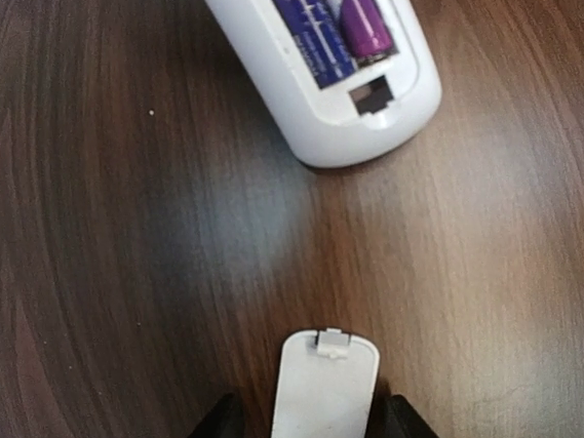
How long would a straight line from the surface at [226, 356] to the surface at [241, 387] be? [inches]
I get 0.4 inches.
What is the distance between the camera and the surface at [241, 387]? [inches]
The surface at [241, 387] sits about 3.8 inches away.
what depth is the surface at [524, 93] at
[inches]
The camera is 3.8 inches from the surface at [524, 93].
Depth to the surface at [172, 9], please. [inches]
About 4.4 inches from the camera.
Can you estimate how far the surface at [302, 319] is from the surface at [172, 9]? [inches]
They're about 4.7 inches apart.
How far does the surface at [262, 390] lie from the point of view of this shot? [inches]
Approximately 3.7 inches.
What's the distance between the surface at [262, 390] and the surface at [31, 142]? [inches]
~5.1 inches
